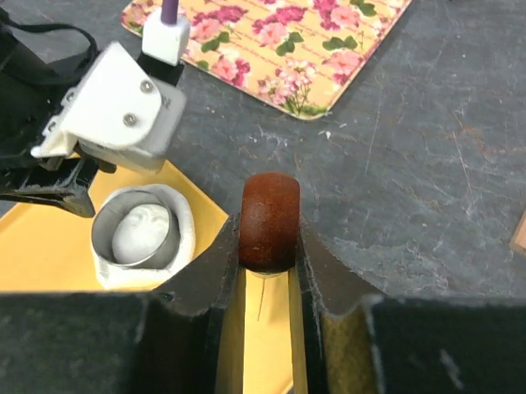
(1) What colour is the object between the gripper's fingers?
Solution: Reddish-brown
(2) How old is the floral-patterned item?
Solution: I can't tell its age from the photo.
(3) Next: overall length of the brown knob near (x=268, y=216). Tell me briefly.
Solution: About 3 cm.
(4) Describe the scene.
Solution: A dark gripper reaches in from the bottom of the view, with a rounded reddish-brown object between its fingers. To the left, a black and white mechanical device sits near a round grey and white container on a yellow-orange surface. A floral-patterned item lies on the dark grey surface at the top.
